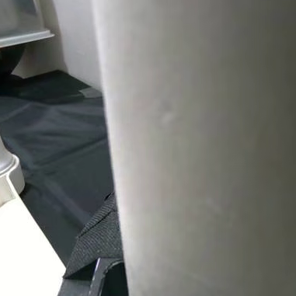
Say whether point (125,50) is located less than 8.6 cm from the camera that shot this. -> Yep
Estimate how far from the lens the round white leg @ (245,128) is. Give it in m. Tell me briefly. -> The round white leg @ (245,128) is at a depth of 0.042 m.
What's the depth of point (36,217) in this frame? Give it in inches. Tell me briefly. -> Point (36,217) lies at roughly 12.1 in from the camera.
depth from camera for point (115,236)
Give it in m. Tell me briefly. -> The distance from the camera to point (115,236) is 0.071 m.
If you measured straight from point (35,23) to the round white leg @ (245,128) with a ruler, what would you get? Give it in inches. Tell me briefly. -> The real-world distance between point (35,23) and the round white leg @ (245,128) is approximately 27.5 in.
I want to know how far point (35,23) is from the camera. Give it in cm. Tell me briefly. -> The camera is separated from point (35,23) by 64.6 cm.
